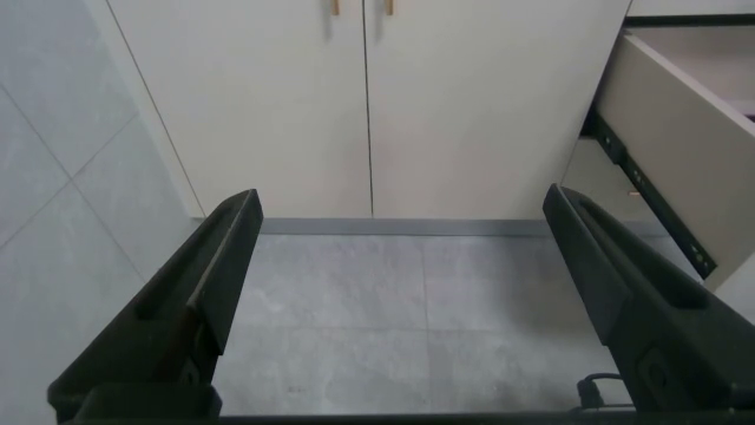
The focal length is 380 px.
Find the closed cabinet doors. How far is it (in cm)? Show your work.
Position in the image: (353, 106)
Edges: (157, 108), (366, 108)
Size in pixels = 366 − 157 = 209 px
Actual size ≈ 39.1 cm
Distance = focal length × actual size ÷ size in pixels = 380 × 39.1 ÷ 209 = 71.1 cm
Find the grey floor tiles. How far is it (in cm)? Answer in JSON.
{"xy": [353, 308], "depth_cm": 85.2}
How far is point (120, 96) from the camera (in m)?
0.66
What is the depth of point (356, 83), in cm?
66.5
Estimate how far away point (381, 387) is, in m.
0.73
